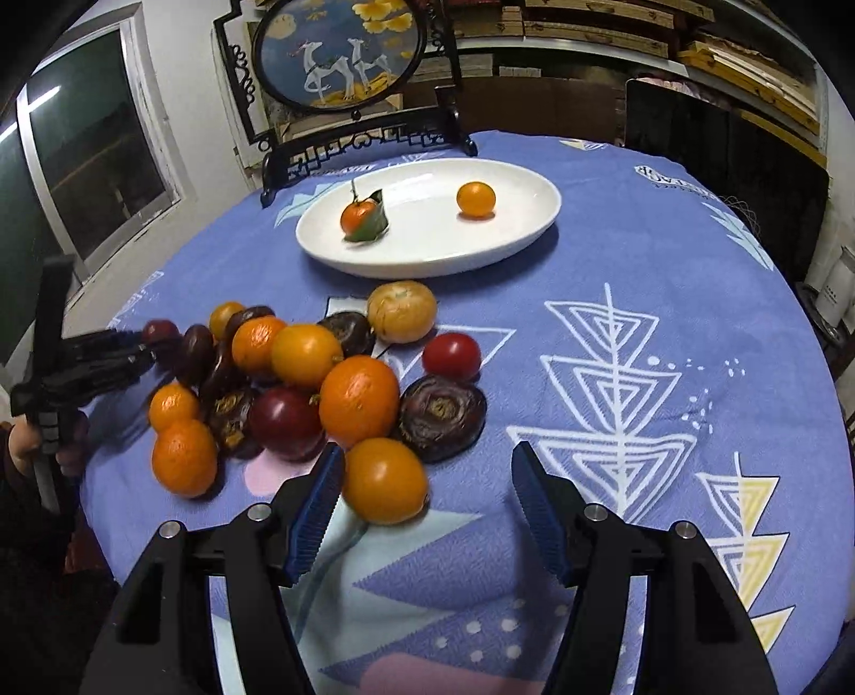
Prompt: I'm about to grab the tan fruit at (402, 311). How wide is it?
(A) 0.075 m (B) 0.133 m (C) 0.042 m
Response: (C) 0.042 m

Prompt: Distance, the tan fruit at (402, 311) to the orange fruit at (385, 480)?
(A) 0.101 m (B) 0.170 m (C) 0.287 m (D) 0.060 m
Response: (A) 0.101 m

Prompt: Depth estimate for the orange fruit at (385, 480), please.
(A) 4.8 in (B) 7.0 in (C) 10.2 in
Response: (A) 4.8 in

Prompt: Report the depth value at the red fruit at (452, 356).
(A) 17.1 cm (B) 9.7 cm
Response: (A) 17.1 cm

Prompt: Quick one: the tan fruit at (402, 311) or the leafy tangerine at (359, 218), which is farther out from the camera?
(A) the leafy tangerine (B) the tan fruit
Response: (A) the leafy tangerine

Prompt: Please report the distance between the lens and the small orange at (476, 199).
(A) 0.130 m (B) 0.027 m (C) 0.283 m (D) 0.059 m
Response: (C) 0.283 m

